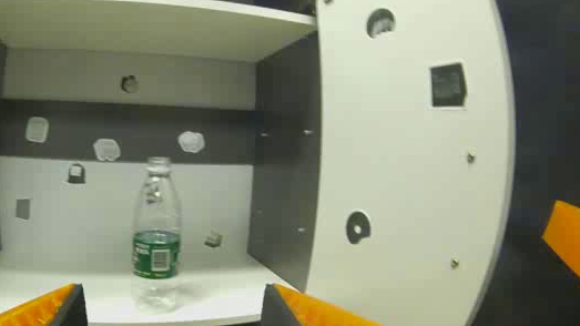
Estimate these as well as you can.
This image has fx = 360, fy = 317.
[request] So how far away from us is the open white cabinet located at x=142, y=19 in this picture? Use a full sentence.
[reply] Relative to the camera, the open white cabinet located at x=142, y=19 sits at a depth of 39.3 centimeters.
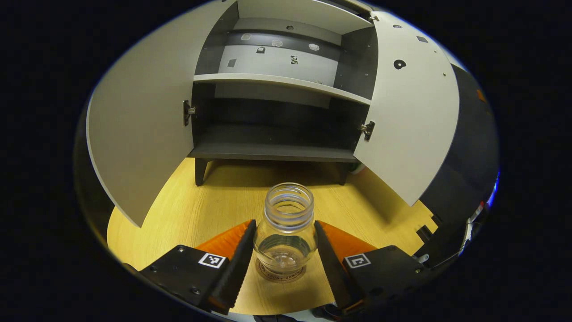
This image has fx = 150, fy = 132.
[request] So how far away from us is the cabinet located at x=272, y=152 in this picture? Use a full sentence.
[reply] Relative to the camera, the cabinet located at x=272, y=152 sits at a depth of 31.7 centimeters.
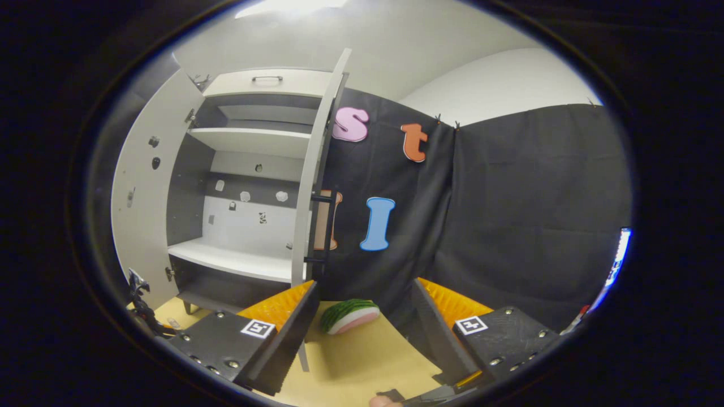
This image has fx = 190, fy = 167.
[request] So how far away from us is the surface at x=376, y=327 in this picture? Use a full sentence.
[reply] Relative to the camera, the surface at x=376, y=327 sits at a depth of 65.6 centimeters.
